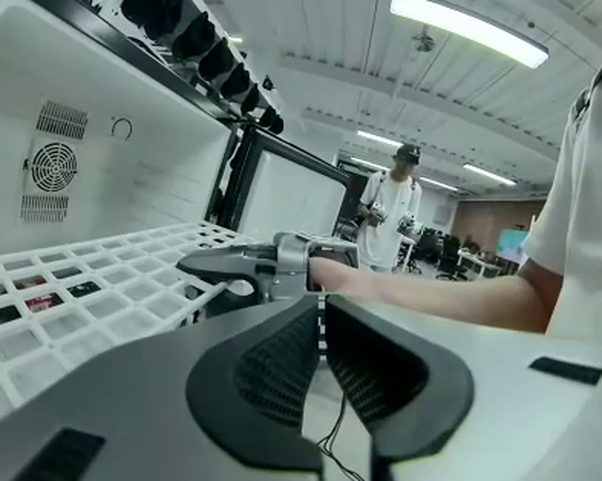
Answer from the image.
### What distance is the spot at (314,51) from the camera at?
Approx. 90 in

### If I drew a straight line from the spot at (314,51) to the spot at (258,14), how long would it be?
Approx. 34 in

### how far apart the spot at (199,78) and the spot at (229,164)
Approx. 43 in

### What's the depth of the spot at (221,192) in this frame?
Approx. 17 in

